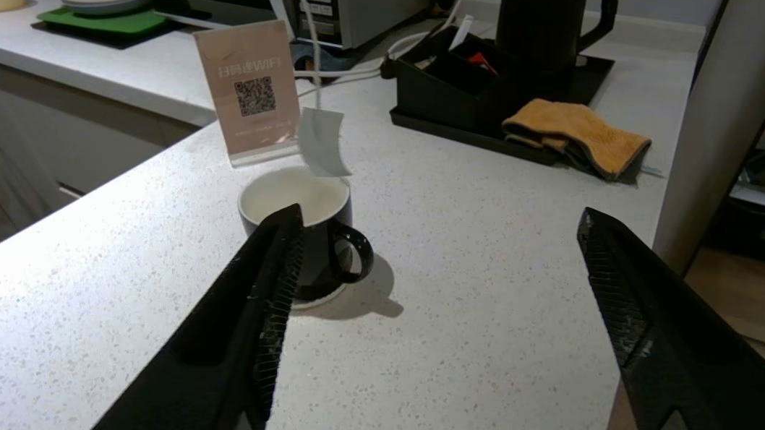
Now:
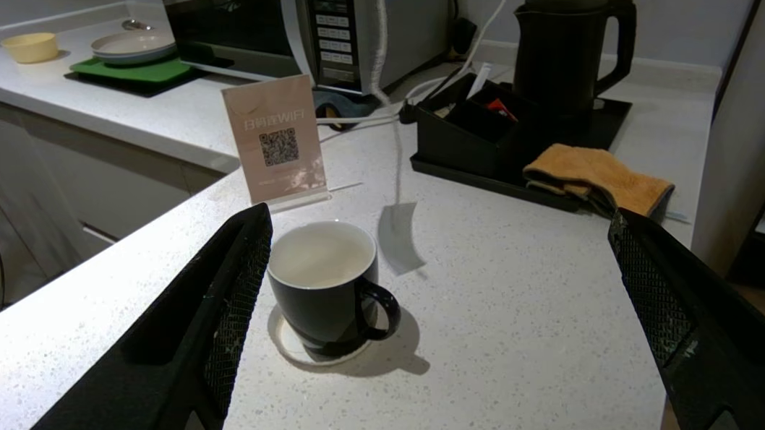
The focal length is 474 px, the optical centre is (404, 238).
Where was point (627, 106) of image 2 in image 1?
[609, 64]
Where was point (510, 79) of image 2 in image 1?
[493, 34]
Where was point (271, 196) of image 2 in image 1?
[248, 148]
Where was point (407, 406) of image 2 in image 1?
[380, 346]
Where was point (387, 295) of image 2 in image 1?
[360, 237]
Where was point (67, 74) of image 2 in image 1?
[35, 24]
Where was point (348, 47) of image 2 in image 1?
out of view
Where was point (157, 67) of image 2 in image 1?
[131, 18]
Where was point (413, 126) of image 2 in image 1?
[393, 81]
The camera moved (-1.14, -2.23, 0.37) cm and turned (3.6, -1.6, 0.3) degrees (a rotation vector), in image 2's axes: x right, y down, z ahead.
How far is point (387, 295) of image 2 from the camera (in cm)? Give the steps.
Same point in image 1: (360, 237)
Lens distortion: small
With the camera's turn undone = (360, 237) rotated by (-3.6, 1.6, -0.3) degrees = (373, 267)
Disparity in y = 267 - 295 = -28 px
Pixels from centre = 267 - 238 = 29 px
Depth = (focal length * move down - pixels from centre * move ahead) / disparity = (474 * (-2.23) - 29 * 0.37) / (-28) = (-1057.02 - 10.73) / (-28) = -1067.75 / (-28) = 38.1 cm
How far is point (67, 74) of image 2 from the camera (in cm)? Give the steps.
Same point in image 1: (35, 24)
Lens distortion: small
With the camera's turn undone = (35, 24) rotated by (-3.6, 1.6, -0.3) degrees = (64, 65)
Disparity in y = 65 - 74 = -9 px, too small to triangulate
Depth by eye ≈ 104.8 cm
